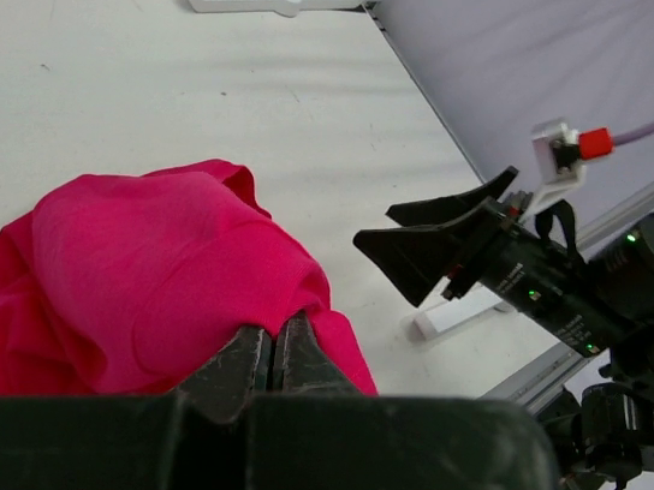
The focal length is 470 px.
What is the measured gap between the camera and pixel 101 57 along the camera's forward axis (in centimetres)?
54.8

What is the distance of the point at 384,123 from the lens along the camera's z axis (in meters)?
0.756

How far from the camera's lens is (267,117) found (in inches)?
24.94

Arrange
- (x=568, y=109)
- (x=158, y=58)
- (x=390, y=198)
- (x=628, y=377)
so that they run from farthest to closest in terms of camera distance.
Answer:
(x=568, y=109) → (x=390, y=198) → (x=158, y=58) → (x=628, y=377)

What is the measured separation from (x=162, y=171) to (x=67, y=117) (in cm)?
11.3

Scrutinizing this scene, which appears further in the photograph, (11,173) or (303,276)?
(11,173)

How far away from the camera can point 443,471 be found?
0.102ft

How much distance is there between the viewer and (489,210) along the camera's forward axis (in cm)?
34.2

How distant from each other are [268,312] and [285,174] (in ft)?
1.582

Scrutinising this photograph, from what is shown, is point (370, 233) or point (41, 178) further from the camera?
point (41, 178)

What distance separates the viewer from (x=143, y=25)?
0.605 meters

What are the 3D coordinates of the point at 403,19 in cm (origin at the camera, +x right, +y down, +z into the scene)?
(14.6, -43.5, 93.4)

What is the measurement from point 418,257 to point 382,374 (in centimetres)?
19.7

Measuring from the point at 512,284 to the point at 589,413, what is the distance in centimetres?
24.4

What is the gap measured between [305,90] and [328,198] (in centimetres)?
19.1

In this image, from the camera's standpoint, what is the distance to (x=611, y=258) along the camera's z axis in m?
0.328

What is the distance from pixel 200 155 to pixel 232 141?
53 millimetres

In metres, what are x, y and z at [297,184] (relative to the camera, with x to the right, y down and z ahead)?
(-0.038, -0.077, 0.602)

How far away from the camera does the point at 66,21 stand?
1.799ft

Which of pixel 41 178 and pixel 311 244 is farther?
pixel 311 244

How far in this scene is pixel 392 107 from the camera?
788 mm

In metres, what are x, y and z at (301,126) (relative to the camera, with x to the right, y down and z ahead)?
(-0.036, -0.163, 0.656)

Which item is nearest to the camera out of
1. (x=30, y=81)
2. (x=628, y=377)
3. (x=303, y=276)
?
(x=303, y=276)
